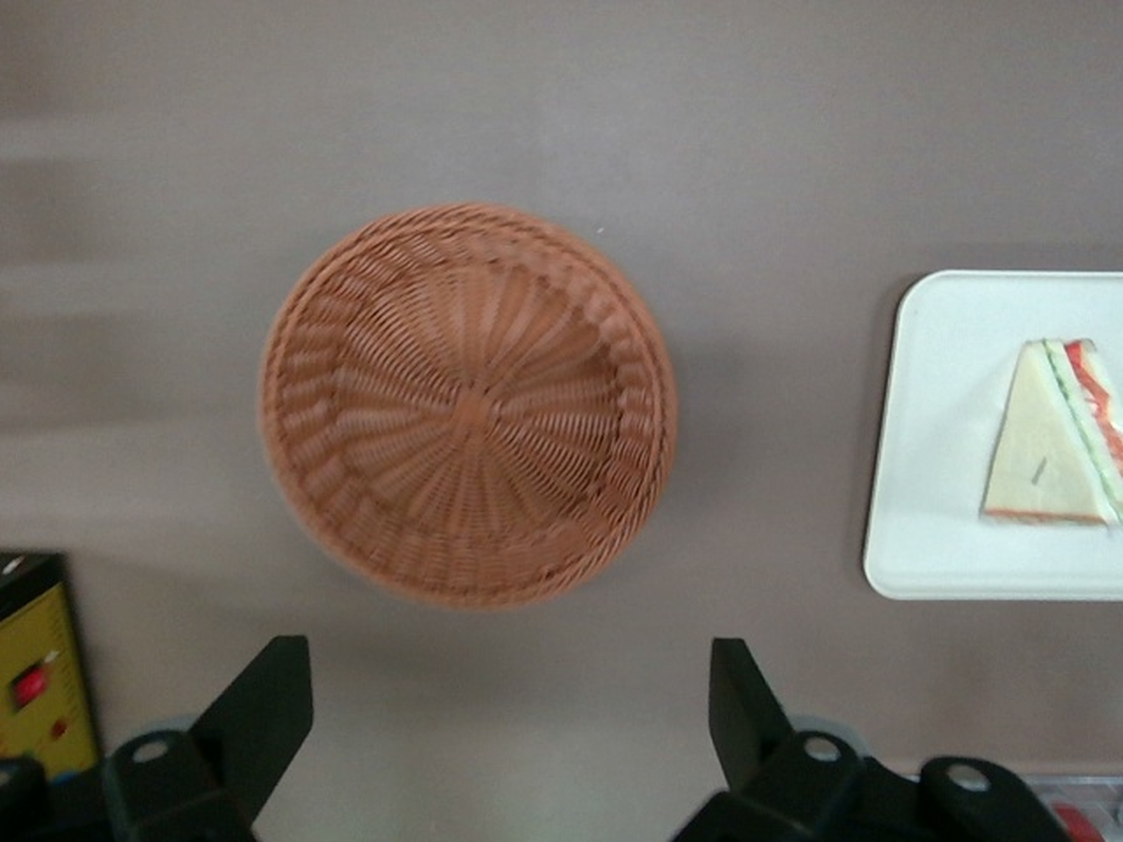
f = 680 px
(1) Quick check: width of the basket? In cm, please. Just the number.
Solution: 29.1
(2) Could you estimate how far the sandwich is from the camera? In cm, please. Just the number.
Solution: 53.6
